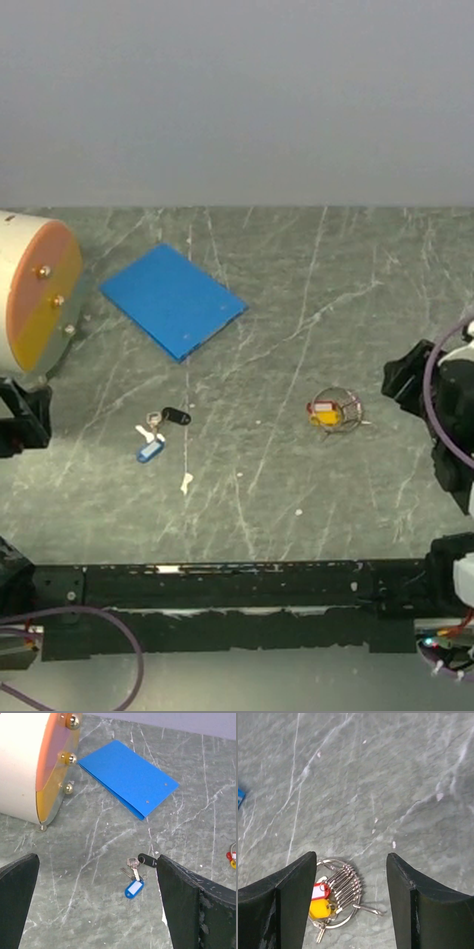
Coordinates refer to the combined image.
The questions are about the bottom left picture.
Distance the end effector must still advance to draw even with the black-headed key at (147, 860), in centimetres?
16.4 cm
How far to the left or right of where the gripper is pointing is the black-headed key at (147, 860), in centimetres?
right: 9.4 cm
